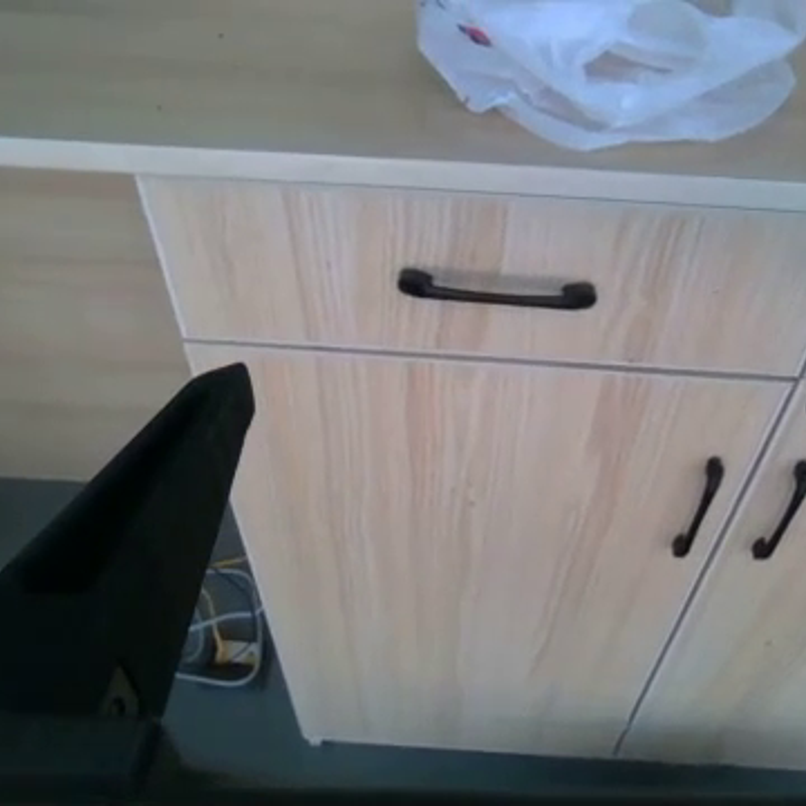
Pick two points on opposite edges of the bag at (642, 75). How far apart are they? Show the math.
Real size ≈ 21.7 cm
Opposite edges: (442, 75), (791, 75)
Size in the image = 791 − 442 = 349 px
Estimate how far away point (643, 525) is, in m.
0.652
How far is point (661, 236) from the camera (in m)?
0.450
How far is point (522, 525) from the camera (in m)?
0.657
